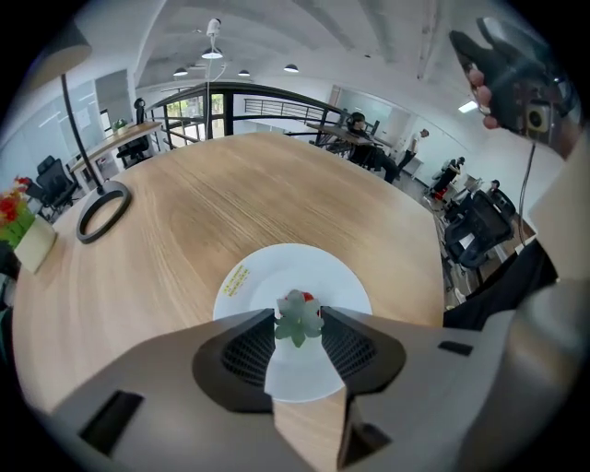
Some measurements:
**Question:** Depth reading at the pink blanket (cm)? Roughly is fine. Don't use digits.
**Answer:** not visible

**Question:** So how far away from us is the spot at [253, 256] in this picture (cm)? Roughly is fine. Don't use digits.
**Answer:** fourteen centimetres

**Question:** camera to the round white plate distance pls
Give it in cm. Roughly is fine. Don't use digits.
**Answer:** fifteen centimetres

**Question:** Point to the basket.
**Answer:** no basket visible

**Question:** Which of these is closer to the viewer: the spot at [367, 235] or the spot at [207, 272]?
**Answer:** the spot at [207, 272]

